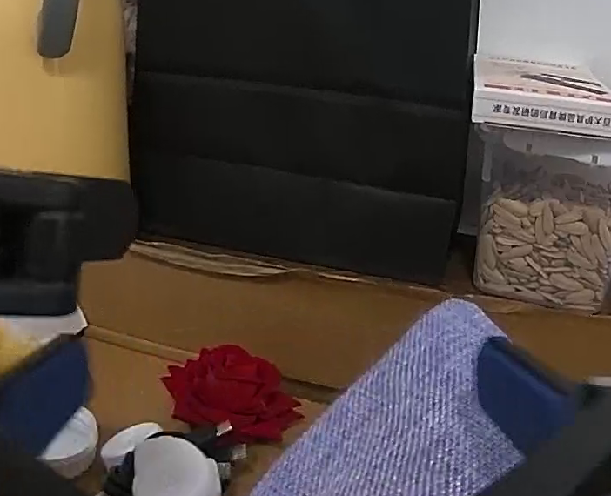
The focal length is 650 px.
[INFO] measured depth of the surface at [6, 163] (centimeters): 36.7
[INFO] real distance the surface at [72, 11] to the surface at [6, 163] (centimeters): 10.6
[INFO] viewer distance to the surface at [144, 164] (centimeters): 50.7
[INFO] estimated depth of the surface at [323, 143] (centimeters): 45.2
